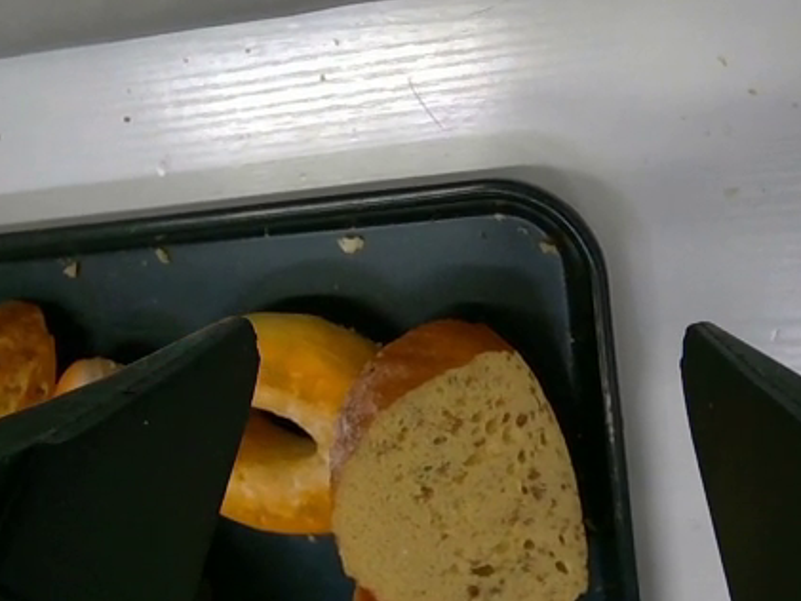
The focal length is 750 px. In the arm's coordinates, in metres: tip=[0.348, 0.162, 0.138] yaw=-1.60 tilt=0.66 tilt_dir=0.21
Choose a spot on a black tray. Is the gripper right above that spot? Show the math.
Black tray: pixel (491, 252)
Spot straight below the gripper: (540, 224)
Offset right in the image ≈ -0.019 m
Offset up in the image ≈ -0.013 m
Image right, in the arm's axes = (cos(yaw), sin(yaw)) = (cos(-1.60), sin(-1.60)) = (-0.029, -1.000)
Image up, in the arm's axes = (-sin(yaw), cos(yaw)) = (1.000, -0.029)
Move = offset right × image right + offset up × image up = -0.019 × (-0.029, -1.000) + (-0.013) × (1.000, -0.029) = (-0.012, 0.019) m
Goal = tip + move = (0.348, 0.162) + (-0.012, 0.019) = (0.336, 0.181) m
Length of the move = √((-0.012)² + 0.019²) = 0.022 m
Lined up (within 0.02 m)? 0.022 ≥ 0.02, so no
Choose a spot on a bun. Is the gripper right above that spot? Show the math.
Bun: pixel (459, 518)
Spot straight below the gripper: (540, 224)
Offset right in the image ≈ -0.021 m
Offset up in the image ≈ -0.094 m
Image right, in the arm's axes = (cos(yaw), sin(yaw)) = (cos(-1.60), sin(-1.60)) = (-0.029, -1.000)
Image up, in the arm's axes = (-sin(yaw), cos(yaw)) = (1.000, -0.029)
Move = offset right × image right + offset up × image up = -0.021 × (-0.029, -1.000) + (-0.094) × (1.000, -0.029) = (-0.093, 0.024) m
Goal = tip + move = (0.348, 0.162) + (-0.093, 0.024) = (0.255, 0.186) m
Length of the move = √((-0.093)² + 0.024²) = 0.096 m
Lined up (within 0.02 m)? 0.096 ≥ 0.02, so no
